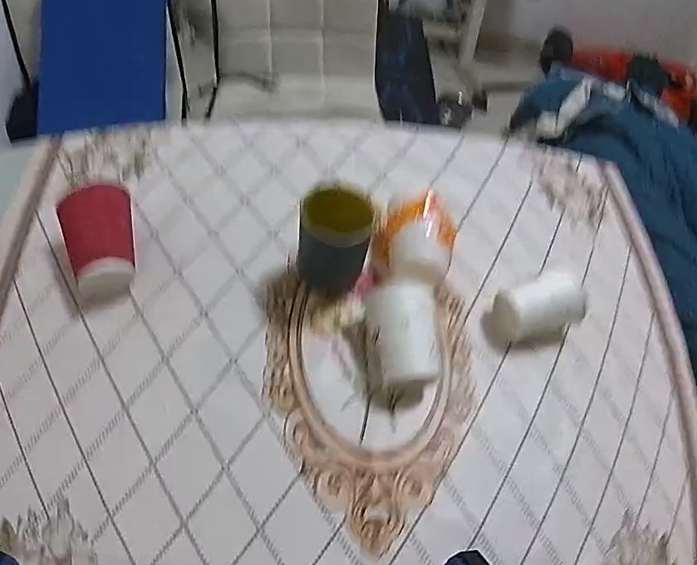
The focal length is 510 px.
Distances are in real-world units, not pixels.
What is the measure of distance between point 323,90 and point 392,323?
98.6 centimetres

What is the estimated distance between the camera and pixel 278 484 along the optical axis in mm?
434

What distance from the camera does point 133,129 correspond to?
0.681 m

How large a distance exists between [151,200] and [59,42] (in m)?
0.726

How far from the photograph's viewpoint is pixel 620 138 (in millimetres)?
1565

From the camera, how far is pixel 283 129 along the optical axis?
2.314ft

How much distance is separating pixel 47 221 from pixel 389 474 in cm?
51.2

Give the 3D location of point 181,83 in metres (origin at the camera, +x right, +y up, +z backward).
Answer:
(-0.408, 0.555, -1.253)

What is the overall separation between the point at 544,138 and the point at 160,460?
172.4cm

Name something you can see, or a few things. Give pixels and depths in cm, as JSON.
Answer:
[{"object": "white cup", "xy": [404, 331], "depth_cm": 47.3}, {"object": "orange-white cup", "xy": [420, 231], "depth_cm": 53.7}, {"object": "dark cup", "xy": [335, 236], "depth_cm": 46.3}, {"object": "red cup", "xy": [98, 239], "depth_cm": 48.4}]

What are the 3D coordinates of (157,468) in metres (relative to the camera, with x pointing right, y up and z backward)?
(-0.174, -0.170, -0.423)

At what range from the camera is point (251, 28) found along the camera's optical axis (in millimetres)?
1189

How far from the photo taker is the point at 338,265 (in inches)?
19.69

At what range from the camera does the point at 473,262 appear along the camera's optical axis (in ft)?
2.015

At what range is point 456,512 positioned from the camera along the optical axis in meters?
0.444

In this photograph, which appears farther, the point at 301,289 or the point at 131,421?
the point at 301,289

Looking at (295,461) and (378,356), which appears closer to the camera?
(295,461)

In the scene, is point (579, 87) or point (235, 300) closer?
point (235, 300)
